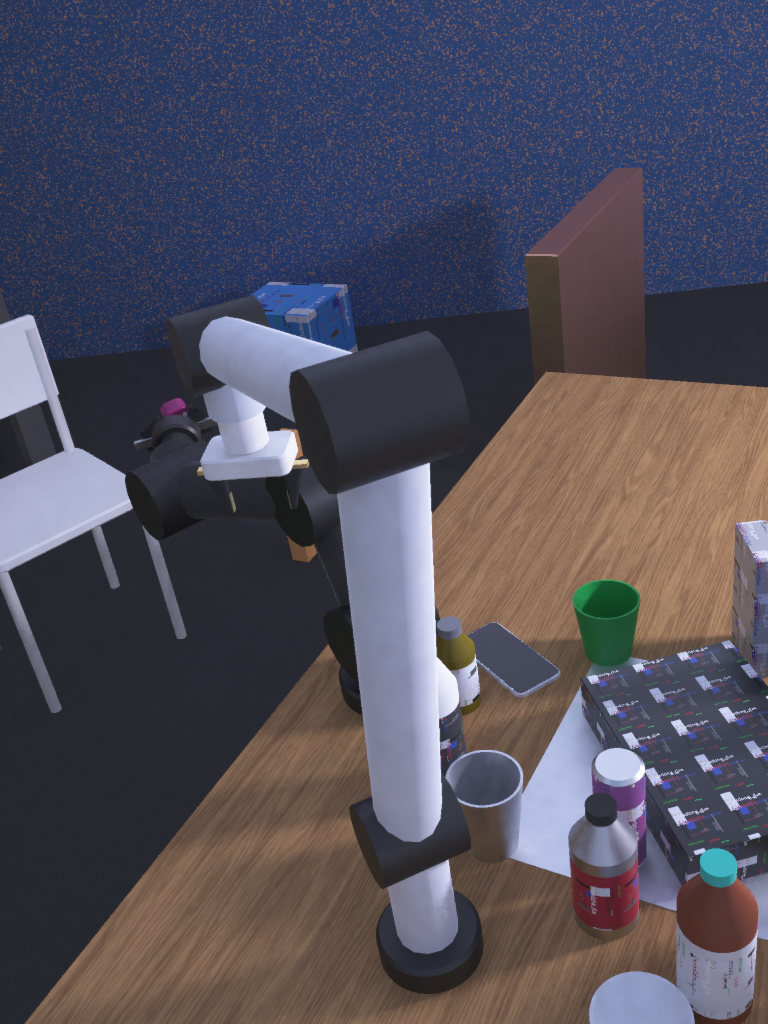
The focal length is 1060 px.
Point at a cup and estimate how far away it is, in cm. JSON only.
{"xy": [489, 787], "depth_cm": 117.9}
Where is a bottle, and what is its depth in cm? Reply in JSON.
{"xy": [459, 661], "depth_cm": 131.5}
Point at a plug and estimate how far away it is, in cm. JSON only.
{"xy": [174, 408], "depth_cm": 163.5}
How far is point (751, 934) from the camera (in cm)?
90.6
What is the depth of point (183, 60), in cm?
414.6
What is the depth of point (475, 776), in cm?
117.2
